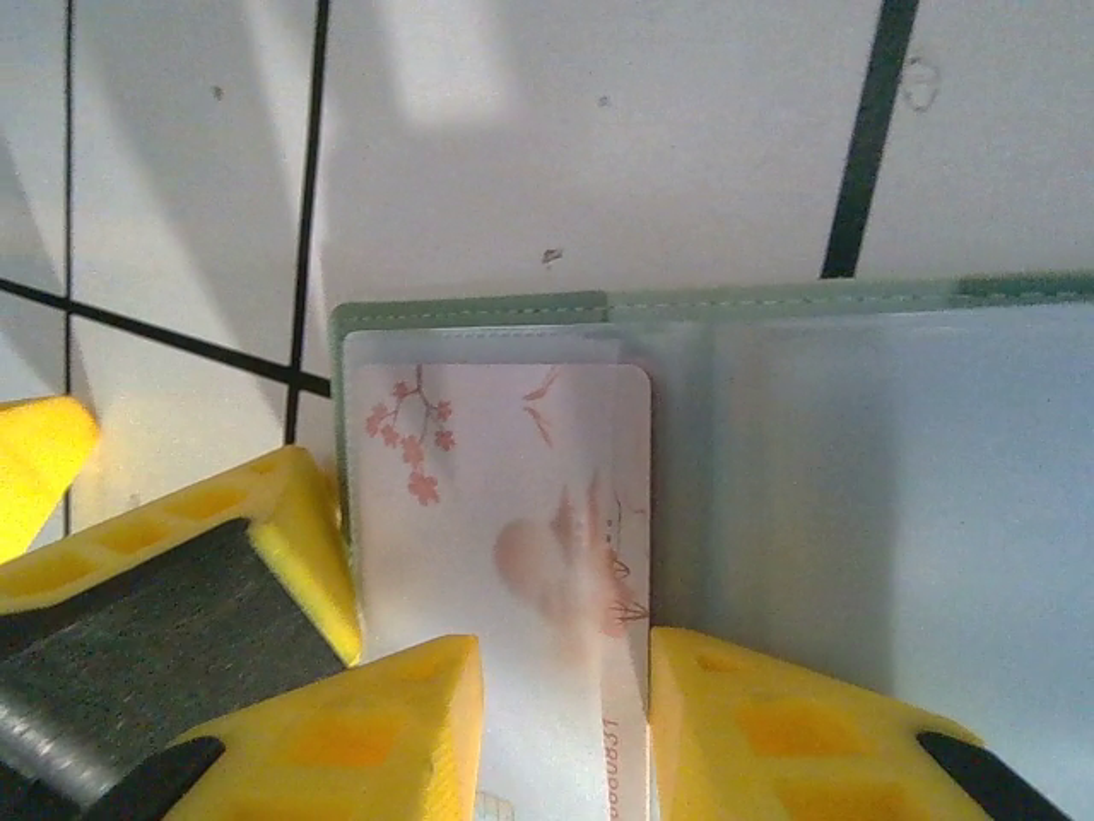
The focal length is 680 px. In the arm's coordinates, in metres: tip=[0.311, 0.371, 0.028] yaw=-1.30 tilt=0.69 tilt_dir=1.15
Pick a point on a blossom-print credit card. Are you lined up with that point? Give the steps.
Blossom-print credit card: at (513, 496)
Where the gripper would land, going straight down: (604, 638)
Gap right in the image ≈ -0.015 m
Gap up in the image ≈ 0.021 m
Image right, in the arm's axes = (cos(yaw), sin(yaw)) = (cos(-1.30), sin(-1.30)) = (0.267, -0.964)
Image up, in the arm's axes = (-sin(yaw), cos(yaw)) = (0.964, 0.267)
Move = gap right · image right + gap up · image up = -0.015 · (0.267, -0.964) + 0.021 · (0.964, 0.267) = (0.016, 0.020) m
New position = tip + move = (0.311, 0.371) + (0.016, 0.020) = (0.327, 0.391) m
Distance to move = √(0.016² + 0.020²) = 0.026 m
Lined up (within 0.02 m)? 0.026 ≥ 0.02, so no
